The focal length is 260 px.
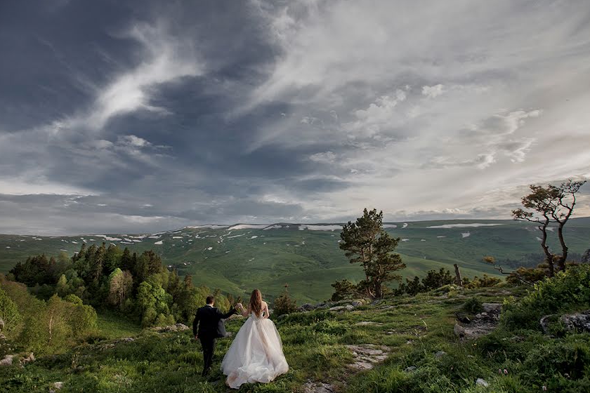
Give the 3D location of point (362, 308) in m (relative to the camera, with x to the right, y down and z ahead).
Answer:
(7.22, 12.15, 27.89)

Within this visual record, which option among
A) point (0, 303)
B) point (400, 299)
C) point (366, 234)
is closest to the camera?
point (400, 299)

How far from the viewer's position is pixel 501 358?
7.99 m

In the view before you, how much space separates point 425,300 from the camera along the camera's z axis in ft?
88.9

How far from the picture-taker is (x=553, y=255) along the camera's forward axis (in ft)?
101

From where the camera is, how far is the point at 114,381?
11388 mm

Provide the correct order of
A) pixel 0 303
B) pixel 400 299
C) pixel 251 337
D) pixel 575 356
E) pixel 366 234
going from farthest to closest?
1. pixel 0 303
2. pixel 366 234
3. pixel 400 299
4. pixel 251 337
5. pixel 575 356

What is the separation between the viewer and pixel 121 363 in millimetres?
14900

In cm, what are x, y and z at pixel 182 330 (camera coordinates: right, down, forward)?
(-1147, 1382, 2685)

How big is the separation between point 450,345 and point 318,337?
660 cm

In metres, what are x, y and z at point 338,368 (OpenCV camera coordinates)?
(1.65, 6.58, 9.88)

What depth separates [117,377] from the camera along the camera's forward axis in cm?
1195

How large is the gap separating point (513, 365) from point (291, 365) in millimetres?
7456

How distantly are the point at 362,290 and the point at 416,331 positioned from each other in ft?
108

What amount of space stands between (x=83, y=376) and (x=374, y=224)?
37.1 metres

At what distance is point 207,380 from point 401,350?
8.43 metres

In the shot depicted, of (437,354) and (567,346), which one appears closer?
(567,346)

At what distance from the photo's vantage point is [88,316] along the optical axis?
6311cm

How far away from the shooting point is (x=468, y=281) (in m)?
44.6

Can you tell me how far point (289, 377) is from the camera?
9142mm

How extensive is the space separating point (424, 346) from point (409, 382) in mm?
4123

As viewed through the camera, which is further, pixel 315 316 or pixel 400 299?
pixel 400 299

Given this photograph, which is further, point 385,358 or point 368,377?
point 385,358
